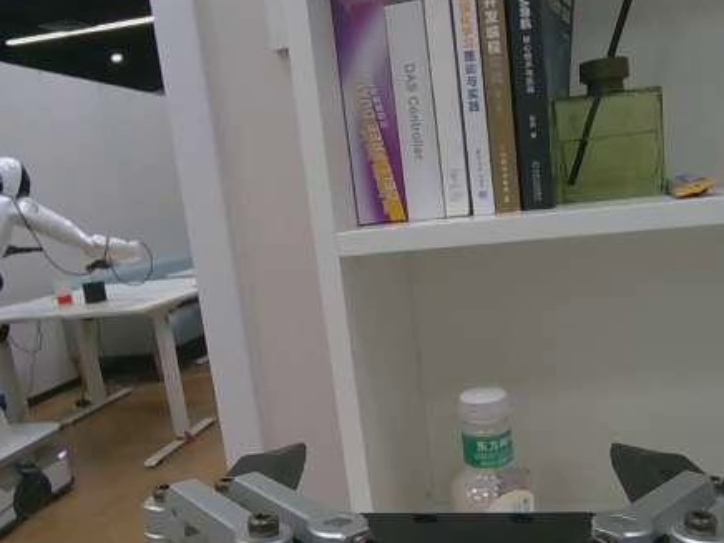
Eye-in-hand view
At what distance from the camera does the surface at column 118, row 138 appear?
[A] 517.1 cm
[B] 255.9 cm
A
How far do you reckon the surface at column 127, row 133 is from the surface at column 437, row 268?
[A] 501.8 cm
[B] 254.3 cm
A
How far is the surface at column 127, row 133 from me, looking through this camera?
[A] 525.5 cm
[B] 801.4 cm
A
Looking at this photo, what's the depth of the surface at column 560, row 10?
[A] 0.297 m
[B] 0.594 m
B
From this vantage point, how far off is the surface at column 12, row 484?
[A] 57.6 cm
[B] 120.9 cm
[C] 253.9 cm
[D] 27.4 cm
C
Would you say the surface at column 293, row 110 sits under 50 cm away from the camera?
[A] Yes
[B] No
B
